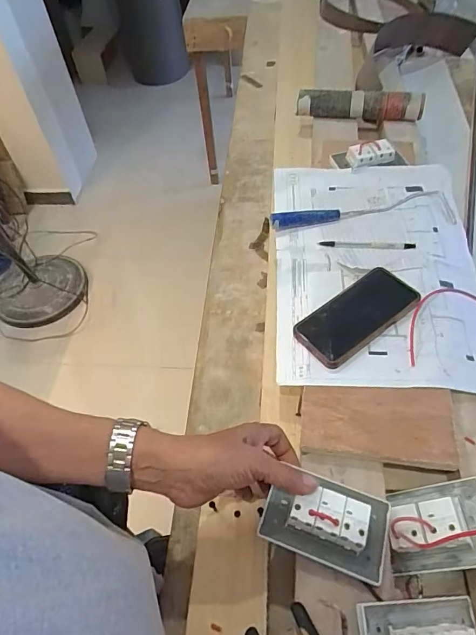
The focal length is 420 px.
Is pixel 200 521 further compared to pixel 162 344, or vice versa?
pixel 162 344

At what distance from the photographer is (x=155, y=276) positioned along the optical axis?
2155mm

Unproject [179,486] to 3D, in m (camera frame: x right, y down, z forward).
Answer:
(-0.052, 0.151, 0.379)

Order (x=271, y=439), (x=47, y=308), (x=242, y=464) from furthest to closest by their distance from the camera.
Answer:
(x=47, y=308), (x=271, y=439), (x=242, y=464)

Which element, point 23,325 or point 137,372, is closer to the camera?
point 137,372

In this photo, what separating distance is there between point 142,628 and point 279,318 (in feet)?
1.241

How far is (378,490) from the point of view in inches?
17.85

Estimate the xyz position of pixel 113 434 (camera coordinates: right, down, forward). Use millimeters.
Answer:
(-110, 103, 373)

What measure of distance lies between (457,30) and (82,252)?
1806 mm

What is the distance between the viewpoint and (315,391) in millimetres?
505

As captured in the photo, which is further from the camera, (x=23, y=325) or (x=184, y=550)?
(x=23, y=325)

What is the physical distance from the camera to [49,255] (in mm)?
2118

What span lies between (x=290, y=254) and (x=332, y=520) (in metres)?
0.379

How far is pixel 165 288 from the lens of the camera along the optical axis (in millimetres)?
2114

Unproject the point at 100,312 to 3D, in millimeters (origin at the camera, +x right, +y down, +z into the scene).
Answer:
(-639, -21, 1968)

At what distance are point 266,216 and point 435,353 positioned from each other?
1.383 feet

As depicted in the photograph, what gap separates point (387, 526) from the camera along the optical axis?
16.76 inches

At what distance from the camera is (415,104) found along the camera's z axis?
906 millimetres

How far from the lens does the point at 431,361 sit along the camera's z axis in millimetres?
520

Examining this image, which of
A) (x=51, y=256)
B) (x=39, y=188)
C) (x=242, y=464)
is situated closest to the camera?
(x=242, y=464)

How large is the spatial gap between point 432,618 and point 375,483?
122 millimetres

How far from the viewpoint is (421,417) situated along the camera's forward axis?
47.3 cm

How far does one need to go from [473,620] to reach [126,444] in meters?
0.358
